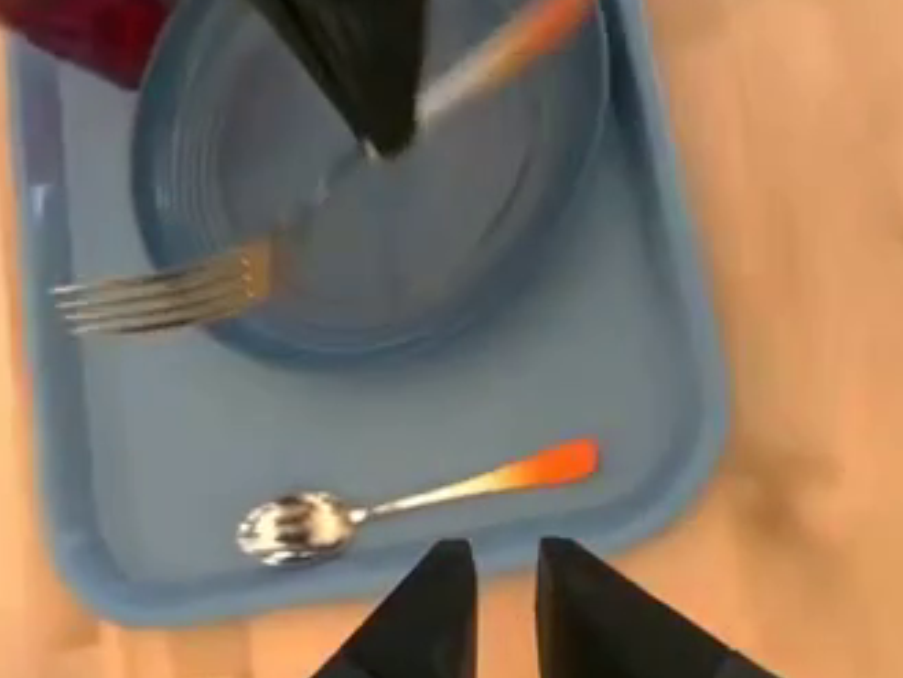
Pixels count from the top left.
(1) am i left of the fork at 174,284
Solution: No
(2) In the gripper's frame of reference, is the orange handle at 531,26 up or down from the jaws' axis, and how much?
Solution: It's 8.9 centimeters up.
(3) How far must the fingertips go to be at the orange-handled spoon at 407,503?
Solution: 30.0 centimeters from the fingertips.
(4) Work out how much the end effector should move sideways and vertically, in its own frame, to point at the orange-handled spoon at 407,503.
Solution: You'd move 1.4 centimeters left and 11.7 centimeters down.
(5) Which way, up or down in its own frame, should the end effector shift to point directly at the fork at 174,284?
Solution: Go down.
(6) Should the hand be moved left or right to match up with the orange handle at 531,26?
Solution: I'd say right.
